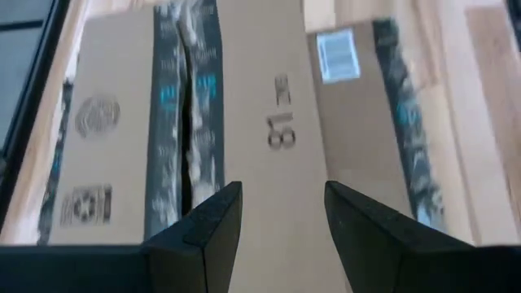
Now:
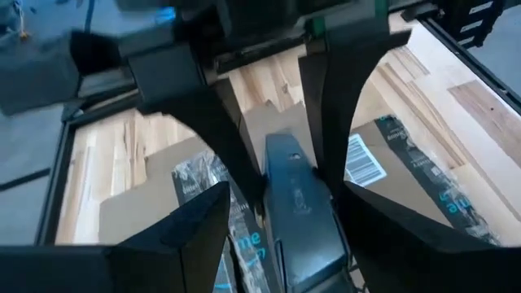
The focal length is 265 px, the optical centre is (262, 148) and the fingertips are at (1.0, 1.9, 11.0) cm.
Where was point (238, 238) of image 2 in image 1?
[197, 74]
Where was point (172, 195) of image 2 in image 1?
[151, 29]
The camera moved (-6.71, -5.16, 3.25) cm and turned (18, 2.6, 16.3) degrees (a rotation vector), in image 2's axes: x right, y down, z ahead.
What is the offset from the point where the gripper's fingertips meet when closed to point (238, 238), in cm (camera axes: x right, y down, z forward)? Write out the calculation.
In image 1: (197, 74)
Lens distortion: small
Without the rotation = (197, 74) rotated by (-18, -2.6, -16.3) degrees = (180, 180)
Shift in x = 180 - 238 = -58 px
Pixels from centre = 180 - 262 = -82 px
Depth = (focal length * move right - pixels from centre * move ahead) / shift = (265 * (-6.71) - (-82) * 3.25) / (-58) = (-1778.15 - (-266.5)) / (-58) = -1511.65 / (-58) = 26.1 cm
Right of the camera = (x - centre x) * depth / focal length = (238 - 262) * 26.1 / 265 = -2.4 cm
Down from the camera = (y - centre y) * depth / focal length = (238 - 148) * 26.1 / 265 = 8.9 cm
Offset = (right, down, depth) - fingertips = (-2.4, 8.9, 26.1) - (1.0, 1.9, 11.0) = (-3.4, 7.0, 15.1) cm
Between the fingers? no
